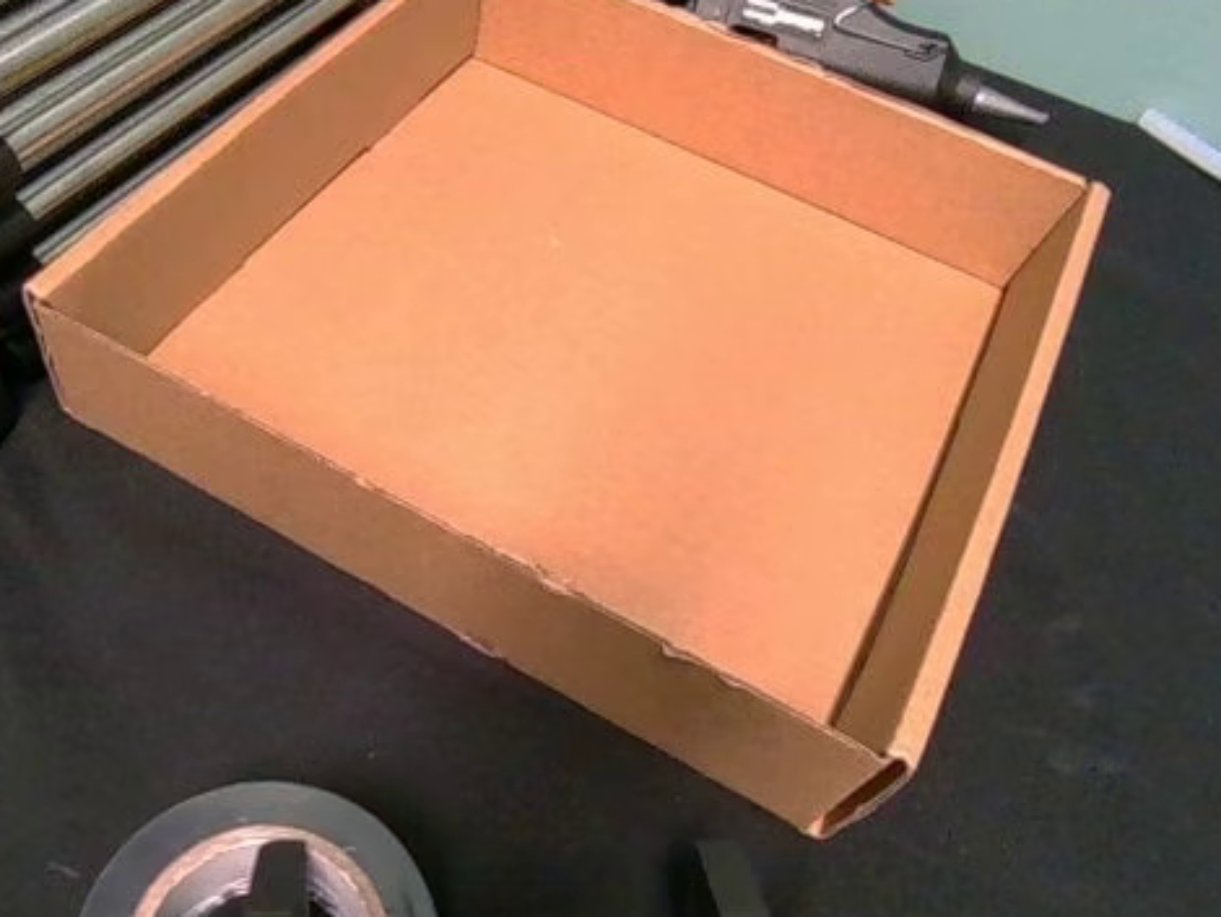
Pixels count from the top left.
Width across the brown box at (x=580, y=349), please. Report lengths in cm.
20.1 cm
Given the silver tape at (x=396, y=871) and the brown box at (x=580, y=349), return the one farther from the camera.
the brown box
